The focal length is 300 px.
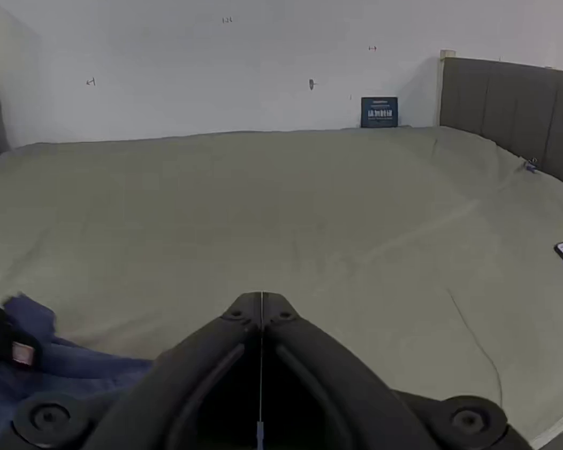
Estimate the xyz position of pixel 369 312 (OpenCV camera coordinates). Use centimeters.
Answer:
(11.3, 11.6, 38.0)

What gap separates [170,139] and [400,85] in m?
1.026

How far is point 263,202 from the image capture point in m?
0.637

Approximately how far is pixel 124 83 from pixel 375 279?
49.11 inches

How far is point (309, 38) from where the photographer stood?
106.9cm

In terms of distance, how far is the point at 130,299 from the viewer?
389 mm

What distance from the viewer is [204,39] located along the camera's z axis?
3.394ft

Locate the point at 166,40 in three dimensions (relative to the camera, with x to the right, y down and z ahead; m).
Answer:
(-0.473, -0.739, 1.018)

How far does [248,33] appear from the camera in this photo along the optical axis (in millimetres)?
1039

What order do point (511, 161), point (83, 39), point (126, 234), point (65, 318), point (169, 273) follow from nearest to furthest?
point (65, 318) → point (169, 273) → point (126, 234) → point (511, 161) → point (83, 39)

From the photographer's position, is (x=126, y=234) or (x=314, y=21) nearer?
(x=126, y=234)

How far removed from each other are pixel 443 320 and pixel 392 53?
118.5cm

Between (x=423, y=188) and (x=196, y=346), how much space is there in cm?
67.8

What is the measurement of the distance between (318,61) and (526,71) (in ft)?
2.640

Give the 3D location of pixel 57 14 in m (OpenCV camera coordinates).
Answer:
(-1.021, -0.894, 0.877)

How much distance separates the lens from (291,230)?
0.542 m

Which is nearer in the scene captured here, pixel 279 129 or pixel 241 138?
pixel 241 138

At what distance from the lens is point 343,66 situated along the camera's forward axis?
3.735 ft

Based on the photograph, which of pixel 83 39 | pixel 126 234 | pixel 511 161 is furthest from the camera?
pixel 83 39

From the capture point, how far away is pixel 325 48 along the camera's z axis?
1.094m

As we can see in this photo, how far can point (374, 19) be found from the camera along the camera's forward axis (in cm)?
103.7

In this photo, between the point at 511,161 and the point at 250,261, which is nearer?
the point at 250,261

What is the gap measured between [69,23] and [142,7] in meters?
0.373
